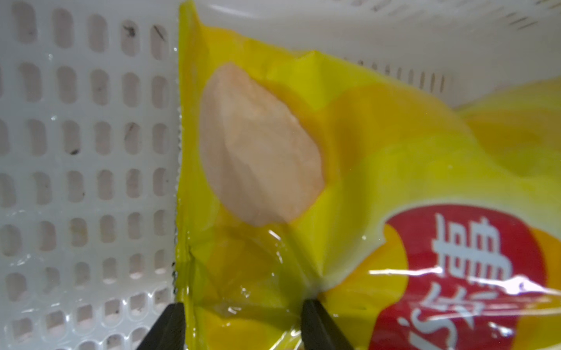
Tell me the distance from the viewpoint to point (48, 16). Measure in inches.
About 2.6 in from the camera.
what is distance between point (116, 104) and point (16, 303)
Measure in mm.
Roughly 72 mm.
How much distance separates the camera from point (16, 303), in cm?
That's 7.8 cm.
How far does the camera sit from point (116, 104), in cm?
8.1 cm, roughly.
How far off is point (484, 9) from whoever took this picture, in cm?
12.4 cm, roughly.
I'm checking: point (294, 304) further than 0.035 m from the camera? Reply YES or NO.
YES
